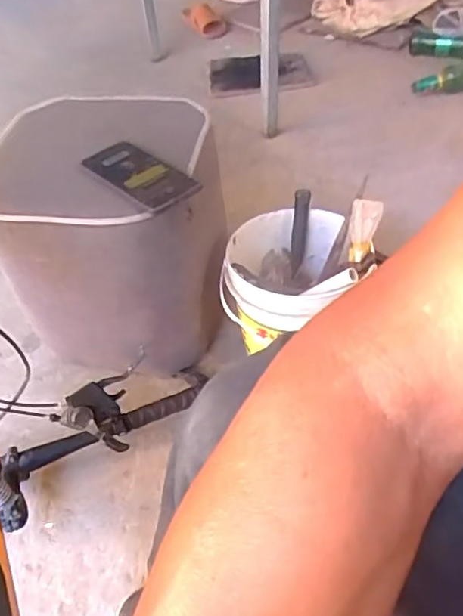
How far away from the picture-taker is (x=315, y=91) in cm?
159.8

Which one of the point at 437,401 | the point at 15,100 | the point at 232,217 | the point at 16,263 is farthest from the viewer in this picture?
the point at 15,100

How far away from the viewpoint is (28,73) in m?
1.64

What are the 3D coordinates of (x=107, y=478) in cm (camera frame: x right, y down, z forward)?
(-17.3, 24.3, 76.6)

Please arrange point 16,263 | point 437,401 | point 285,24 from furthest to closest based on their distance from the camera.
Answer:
point 285,24, point 16,263, point 437,401

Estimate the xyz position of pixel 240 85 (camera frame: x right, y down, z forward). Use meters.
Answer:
(0.026, -0.599, 1.596)

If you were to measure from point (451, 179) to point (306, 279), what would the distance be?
0.55m

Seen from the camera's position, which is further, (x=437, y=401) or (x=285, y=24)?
(x=285, y=24)

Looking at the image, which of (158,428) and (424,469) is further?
(158,428)

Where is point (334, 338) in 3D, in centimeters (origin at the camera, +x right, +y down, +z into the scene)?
(3.3, 1.0, 17.6)

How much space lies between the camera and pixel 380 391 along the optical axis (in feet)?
0.53

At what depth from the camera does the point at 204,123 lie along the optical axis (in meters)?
0.81

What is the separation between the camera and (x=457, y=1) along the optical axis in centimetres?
162.5

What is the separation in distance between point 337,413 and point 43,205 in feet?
1.97

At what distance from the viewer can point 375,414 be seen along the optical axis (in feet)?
0.53

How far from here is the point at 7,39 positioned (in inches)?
66.37

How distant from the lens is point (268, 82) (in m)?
1.33

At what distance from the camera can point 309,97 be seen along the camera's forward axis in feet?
5.18

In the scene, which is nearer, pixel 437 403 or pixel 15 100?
pixel 437 403

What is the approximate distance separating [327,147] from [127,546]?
1041 millimetres

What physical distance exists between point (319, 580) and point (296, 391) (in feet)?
0.18

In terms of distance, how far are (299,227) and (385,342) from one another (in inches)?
28.00

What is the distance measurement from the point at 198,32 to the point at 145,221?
1.41 m
